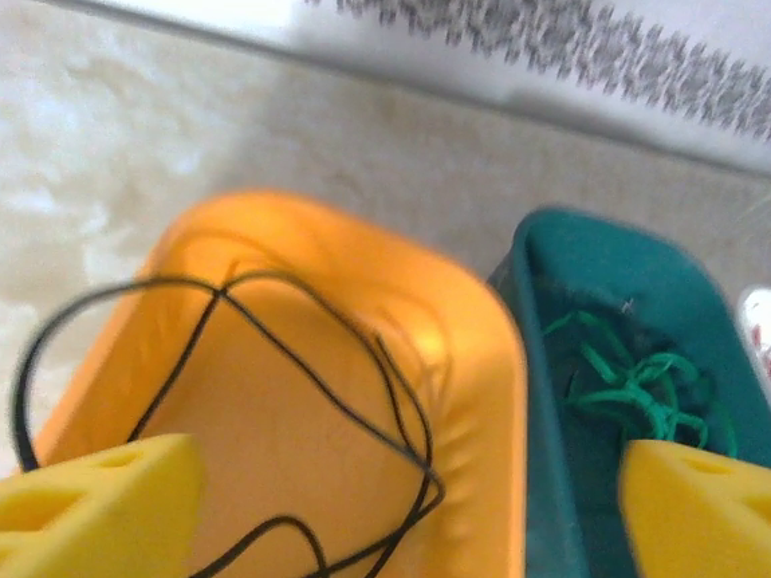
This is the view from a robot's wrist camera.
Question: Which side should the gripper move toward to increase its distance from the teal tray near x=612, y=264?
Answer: left

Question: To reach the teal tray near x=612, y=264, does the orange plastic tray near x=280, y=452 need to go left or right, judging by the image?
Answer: right

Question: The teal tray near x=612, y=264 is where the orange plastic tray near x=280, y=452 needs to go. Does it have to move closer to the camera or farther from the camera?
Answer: farther

